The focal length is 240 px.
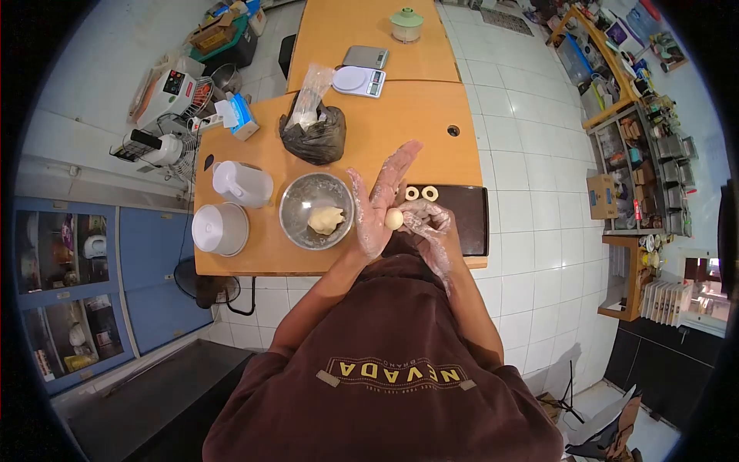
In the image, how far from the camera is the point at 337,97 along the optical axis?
762mm

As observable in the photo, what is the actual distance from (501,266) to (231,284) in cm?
196.1

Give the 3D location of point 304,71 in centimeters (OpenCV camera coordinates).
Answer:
(-29.1, -70.5, 77.4)

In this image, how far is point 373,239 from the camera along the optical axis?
0.298 m

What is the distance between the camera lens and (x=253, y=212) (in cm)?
80.7

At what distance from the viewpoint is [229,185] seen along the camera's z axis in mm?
600

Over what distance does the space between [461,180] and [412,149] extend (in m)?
0.509

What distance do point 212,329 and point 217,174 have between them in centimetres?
147.5

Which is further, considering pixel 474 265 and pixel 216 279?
pixel 216 279

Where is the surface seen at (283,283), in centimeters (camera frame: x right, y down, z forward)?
(-64.8, 30.9, 159.1)

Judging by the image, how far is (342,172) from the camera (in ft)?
2.626

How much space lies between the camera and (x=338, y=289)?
0.345 metres

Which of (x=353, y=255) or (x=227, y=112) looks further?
(x=227, y=112)

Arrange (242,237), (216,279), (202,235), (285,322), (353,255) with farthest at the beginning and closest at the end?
(216,279), (242,237), (202,235), (285,322), (353,255)

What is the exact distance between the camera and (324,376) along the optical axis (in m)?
0.214

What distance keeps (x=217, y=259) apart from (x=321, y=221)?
1.616 ft

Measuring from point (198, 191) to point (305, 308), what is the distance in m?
0.884

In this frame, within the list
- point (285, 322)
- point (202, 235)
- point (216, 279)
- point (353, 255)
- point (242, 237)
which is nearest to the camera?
point (353, 255)

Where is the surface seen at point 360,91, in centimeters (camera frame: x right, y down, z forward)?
(-5.0, -55.3, 75.7)

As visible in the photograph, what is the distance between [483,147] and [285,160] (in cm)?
134.4

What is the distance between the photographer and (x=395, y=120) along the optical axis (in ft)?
2.549

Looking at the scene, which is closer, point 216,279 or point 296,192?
point 296,192

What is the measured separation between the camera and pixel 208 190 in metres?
0.813
